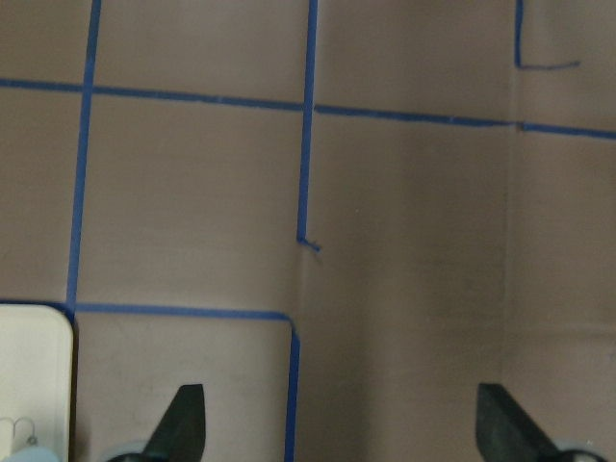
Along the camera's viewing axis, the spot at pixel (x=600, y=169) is 21 inches out.
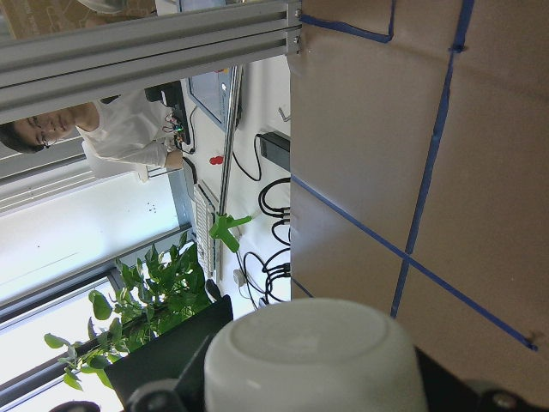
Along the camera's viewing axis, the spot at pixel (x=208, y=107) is 37 inches out.
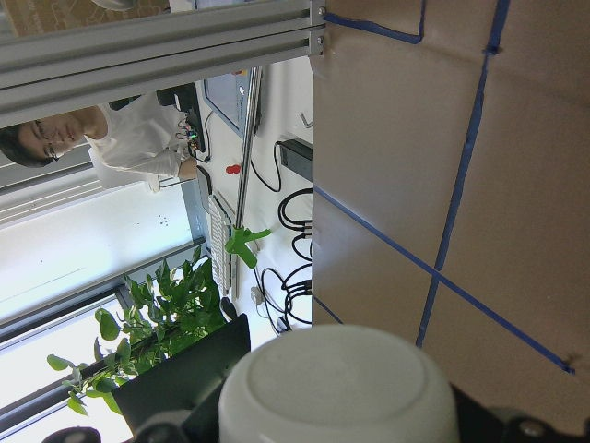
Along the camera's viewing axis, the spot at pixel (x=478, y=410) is 4 inches out.
